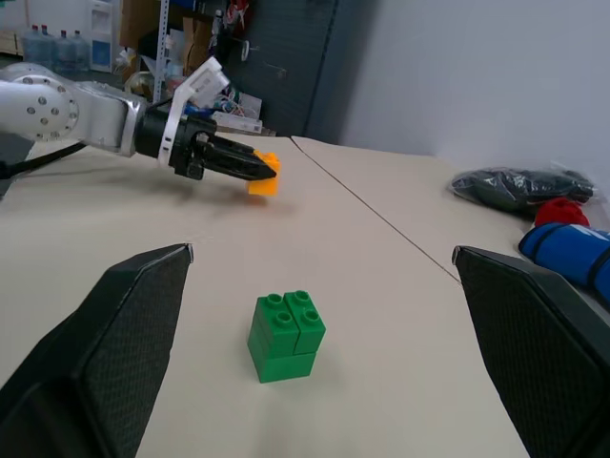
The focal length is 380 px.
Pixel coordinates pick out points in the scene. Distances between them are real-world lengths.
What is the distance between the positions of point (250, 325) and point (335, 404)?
7.4cm

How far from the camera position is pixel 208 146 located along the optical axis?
0.363 m

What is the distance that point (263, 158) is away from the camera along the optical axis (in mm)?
400

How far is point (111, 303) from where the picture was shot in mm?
65

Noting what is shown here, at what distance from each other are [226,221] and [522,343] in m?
0.326

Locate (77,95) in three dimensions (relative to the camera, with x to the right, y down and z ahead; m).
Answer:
(-0.194, -0.115, 0.324)

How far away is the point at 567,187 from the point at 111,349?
0.721 m

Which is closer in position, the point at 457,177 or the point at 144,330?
the point at 144,330

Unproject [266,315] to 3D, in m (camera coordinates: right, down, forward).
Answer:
(-0.019, 0.048, 0.208)

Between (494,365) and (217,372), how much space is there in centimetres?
16.6

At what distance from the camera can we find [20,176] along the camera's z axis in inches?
14.24

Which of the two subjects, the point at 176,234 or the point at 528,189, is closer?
the point at 176,234

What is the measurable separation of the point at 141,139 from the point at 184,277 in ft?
0.984

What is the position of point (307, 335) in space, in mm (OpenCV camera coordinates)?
(3, 58, 205)

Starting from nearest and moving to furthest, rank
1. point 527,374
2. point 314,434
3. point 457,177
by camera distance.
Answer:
point 527,374 → point 314,434 → point 457,177

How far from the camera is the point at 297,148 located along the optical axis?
2.305ft

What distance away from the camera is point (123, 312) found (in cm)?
6.4

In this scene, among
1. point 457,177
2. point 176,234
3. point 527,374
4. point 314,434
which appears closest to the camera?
point 527,374

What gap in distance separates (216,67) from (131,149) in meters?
0.113

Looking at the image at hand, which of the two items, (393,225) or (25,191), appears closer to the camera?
(25,191)

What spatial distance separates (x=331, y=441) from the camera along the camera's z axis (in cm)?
19.0

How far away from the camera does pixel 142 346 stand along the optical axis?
2.78 inches

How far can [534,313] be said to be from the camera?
0.069 meters
